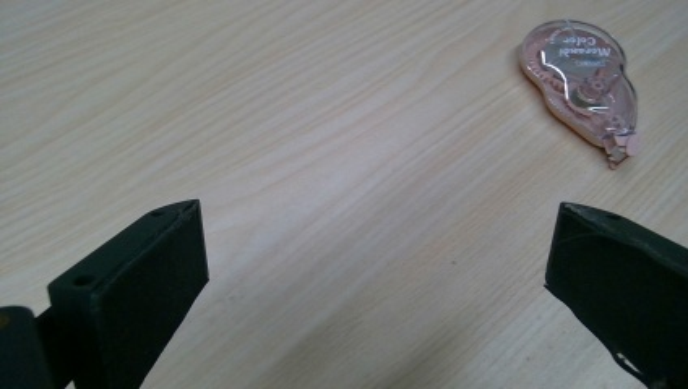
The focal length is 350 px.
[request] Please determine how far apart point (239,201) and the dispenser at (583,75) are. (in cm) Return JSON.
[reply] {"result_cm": 18}
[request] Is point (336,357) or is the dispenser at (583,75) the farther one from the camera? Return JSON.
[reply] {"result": "dispenser at (583,75)"}
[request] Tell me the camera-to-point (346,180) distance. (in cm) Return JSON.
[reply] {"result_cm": 16}
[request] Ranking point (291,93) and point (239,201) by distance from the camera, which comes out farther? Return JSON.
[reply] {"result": "point (291,93)"}
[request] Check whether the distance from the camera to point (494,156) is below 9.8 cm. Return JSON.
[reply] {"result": false}
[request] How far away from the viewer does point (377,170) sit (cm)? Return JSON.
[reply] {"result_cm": 17}
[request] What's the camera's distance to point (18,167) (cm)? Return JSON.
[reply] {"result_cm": 17}
